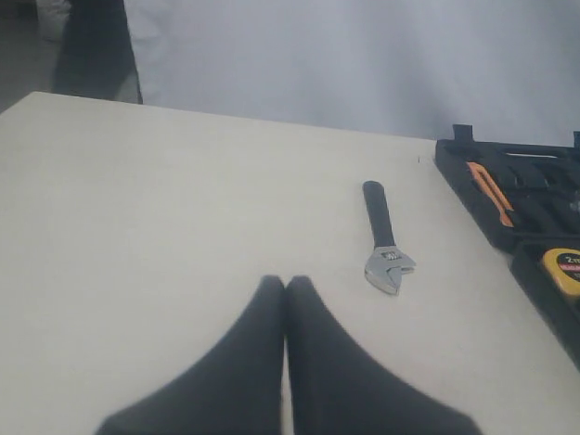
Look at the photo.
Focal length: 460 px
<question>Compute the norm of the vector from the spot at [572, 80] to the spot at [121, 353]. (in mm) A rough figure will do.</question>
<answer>719 millimetres</answer>
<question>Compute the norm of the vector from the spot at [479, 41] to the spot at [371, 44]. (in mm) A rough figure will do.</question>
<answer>163 millimetres</answer>
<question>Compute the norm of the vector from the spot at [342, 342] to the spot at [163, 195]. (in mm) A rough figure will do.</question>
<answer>420 millimetres</answer>
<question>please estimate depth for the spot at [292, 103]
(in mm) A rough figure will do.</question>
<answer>778 millimetres</answer>
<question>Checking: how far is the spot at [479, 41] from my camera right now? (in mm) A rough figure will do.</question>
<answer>699 millimetres</answer>
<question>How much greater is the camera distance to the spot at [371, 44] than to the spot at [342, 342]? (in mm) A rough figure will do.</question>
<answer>652 millimetres</answer>
